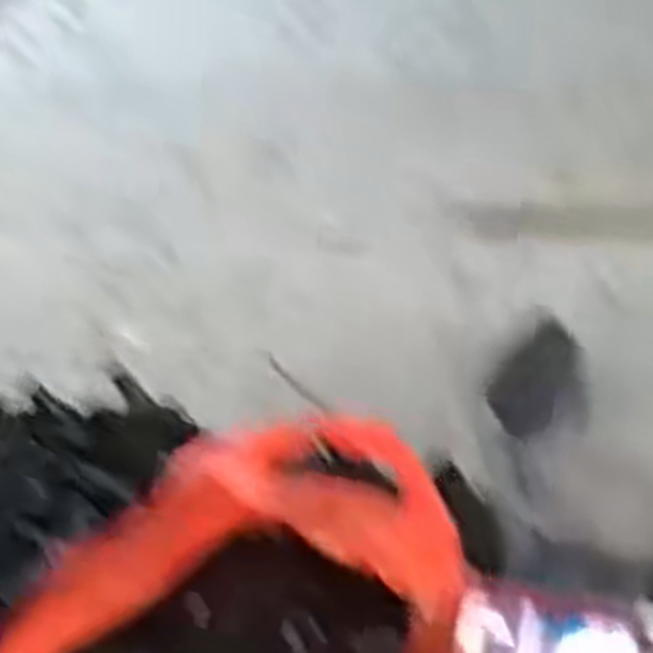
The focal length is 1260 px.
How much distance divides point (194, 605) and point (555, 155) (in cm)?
33.8

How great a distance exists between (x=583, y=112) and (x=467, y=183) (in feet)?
0.263

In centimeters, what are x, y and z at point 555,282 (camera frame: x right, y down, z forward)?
(14.0, -2.7, 77.5)

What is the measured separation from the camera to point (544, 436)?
700mm

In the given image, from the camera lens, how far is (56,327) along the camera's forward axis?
88.2 cm

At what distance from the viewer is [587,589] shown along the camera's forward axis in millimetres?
729

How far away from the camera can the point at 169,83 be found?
0.792m

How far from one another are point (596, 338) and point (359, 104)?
0.197 metres

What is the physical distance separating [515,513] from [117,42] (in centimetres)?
35.8

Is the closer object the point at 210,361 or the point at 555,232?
the point at 555,232

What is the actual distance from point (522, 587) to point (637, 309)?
0.599 ft

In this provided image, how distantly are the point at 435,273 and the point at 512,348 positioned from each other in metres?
0.113

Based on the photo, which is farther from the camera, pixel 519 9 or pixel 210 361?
pixel 210 361

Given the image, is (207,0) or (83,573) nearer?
(83,573)

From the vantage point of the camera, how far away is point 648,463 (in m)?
0.675

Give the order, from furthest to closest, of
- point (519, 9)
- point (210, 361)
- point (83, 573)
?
point (210, 361)
point (519, 9)
point (83, 573)

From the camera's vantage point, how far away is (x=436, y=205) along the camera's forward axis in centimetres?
78.1

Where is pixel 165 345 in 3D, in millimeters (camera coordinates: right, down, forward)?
(-106, 14, 868)

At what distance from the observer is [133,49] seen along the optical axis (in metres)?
0.784

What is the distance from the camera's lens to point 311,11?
75.8cm

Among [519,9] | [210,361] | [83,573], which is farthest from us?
[210,361]

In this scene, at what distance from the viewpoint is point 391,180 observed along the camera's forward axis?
0.782 m

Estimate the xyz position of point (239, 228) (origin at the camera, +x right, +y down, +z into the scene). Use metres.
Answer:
(-0.053, -0.059, 0.821)
